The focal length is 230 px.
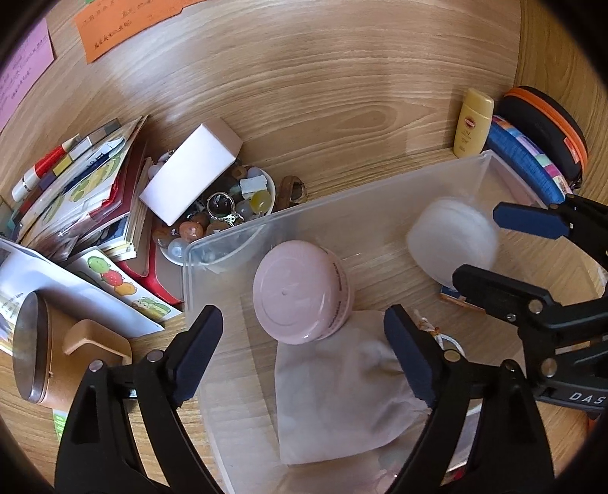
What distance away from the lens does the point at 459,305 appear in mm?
158

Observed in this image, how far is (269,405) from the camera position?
0.14 metres

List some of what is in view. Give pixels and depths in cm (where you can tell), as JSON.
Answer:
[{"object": "white box", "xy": [190, 171], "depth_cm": 13.4}, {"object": "black-orange case", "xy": [543, 133]}, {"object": "brown lidded container", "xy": [46, 334]}, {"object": "pink round jar", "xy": [300, 293], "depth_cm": 12.6}, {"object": "clear plastic bin", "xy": [342, 205]}, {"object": "beige cloth pouch", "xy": [342, 388], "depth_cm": 10.3}]

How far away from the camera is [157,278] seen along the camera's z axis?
151mm

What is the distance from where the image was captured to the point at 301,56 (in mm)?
152

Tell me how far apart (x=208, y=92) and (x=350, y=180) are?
0.18m

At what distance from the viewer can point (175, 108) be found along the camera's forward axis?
0.501 feet

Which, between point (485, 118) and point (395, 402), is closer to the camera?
point (395, 402)

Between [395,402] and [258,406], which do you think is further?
[258,406]

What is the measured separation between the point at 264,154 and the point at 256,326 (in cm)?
16.1

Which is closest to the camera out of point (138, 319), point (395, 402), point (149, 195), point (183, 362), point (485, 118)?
point (183, 362)

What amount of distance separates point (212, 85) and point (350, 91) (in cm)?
12.9

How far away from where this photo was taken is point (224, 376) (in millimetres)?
155

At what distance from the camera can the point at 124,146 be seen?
107 millimetres

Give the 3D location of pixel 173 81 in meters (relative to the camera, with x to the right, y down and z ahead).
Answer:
(-0.107, -0.135, 0.133)

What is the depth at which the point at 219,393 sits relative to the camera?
0.15 m

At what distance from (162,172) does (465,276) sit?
0.614ft

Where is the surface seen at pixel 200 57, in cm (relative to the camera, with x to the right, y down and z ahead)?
(-8.3, -15.0, 12.7)
